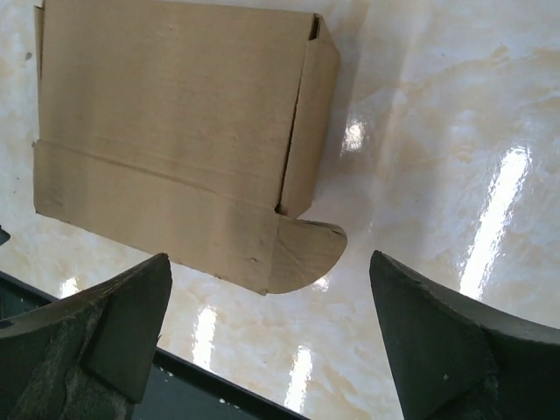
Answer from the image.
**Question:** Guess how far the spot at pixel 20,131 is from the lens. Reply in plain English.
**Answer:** 309 mm or so.

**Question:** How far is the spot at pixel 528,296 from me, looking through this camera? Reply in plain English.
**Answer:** Roughly 189 mm from the viewpoint.

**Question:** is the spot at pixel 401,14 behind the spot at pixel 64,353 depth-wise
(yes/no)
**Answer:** yes

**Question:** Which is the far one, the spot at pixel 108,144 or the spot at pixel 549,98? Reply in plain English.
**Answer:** It's the spot at pixel 108,144.

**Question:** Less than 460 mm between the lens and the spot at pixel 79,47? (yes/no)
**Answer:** yes

